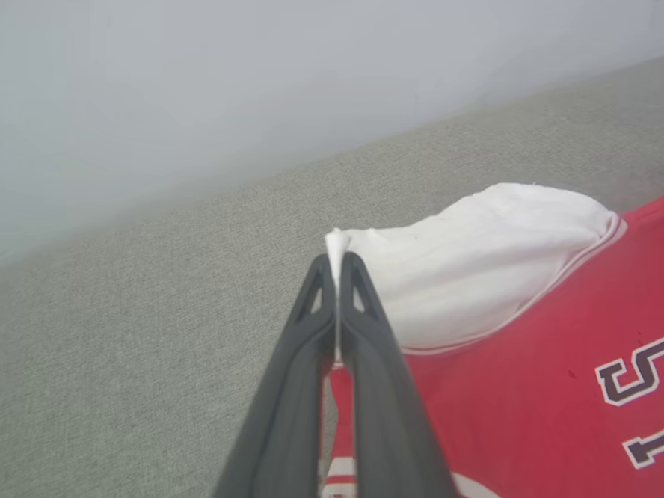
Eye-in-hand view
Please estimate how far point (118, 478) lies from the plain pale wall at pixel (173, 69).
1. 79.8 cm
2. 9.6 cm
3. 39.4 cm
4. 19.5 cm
3.
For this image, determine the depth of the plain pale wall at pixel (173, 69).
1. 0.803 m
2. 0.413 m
2.
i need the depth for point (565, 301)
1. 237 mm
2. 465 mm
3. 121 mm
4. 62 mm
1.
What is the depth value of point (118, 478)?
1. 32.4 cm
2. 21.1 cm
2.
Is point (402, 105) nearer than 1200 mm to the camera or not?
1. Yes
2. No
1.
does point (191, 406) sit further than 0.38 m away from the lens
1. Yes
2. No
2.
